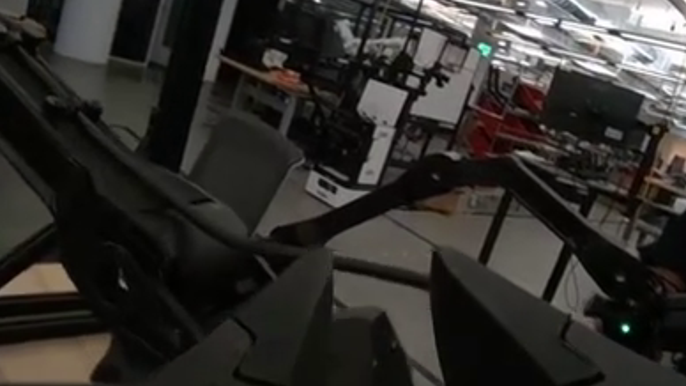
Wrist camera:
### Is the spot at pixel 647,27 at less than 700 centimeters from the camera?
Yes.

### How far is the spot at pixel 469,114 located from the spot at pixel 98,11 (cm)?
Approx. 360.7 centimeters.

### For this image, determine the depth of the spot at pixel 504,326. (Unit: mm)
Approx. 74 millimeters.

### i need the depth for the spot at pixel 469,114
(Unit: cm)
Approx. 429.0 centimeters.

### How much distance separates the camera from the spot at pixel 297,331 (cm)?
Approx. 7.0 centimeters.

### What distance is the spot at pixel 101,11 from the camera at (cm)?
Approx. 534.9 centimeters.

